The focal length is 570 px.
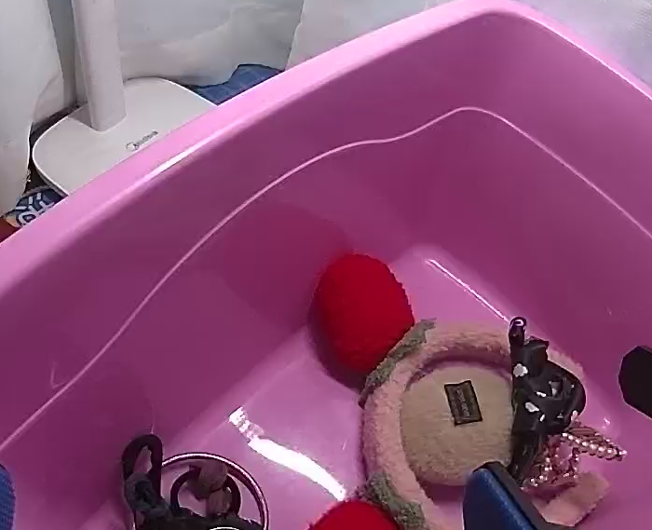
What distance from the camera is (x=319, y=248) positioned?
0.291 m

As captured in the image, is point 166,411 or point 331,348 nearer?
point 166,411

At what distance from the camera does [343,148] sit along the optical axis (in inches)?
9.67

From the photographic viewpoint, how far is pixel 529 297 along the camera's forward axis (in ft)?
1.196

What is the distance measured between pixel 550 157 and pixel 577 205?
3.1 centimetres

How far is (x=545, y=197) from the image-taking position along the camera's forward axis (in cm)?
32.0

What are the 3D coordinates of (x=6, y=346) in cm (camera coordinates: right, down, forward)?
(-9.3, 2.3, 14.7)

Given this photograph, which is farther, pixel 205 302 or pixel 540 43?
pixel 540 43

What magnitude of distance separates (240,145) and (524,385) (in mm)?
200

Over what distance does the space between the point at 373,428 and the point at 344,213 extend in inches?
4.47

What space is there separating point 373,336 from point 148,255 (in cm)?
16.4

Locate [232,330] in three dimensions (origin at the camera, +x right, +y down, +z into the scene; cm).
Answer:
(-4.4, 3.1, 26.9)

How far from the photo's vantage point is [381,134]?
265 millimetres

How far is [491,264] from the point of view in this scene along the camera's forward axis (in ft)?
1.227

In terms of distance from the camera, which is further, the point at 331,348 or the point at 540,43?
the point at 331,348

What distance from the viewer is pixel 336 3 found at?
0.358 m

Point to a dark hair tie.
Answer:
[142,475]

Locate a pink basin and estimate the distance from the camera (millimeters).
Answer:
(427,37), 238 millimeters

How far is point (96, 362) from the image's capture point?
0.192 metres
